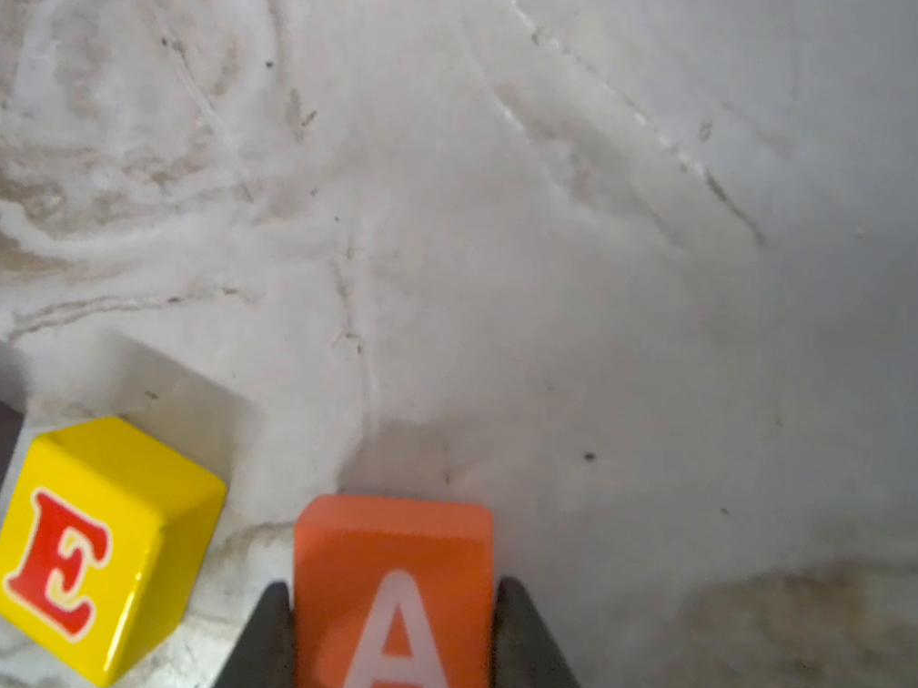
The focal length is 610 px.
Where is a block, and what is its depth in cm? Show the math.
Position in the image: (391, 561)
Edge pixels: (298, 626), (491, 632)
Apparent span = √((491 - 298)² + (632 - 626)²) = 193 px
Actual span ≈ 2.8 cm
Depth = focal length · actual span / apparent span = 610 · 2.8 / 193 = 8.8 cm
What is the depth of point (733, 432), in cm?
9.1
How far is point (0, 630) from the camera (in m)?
0.125
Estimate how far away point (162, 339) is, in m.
0.118
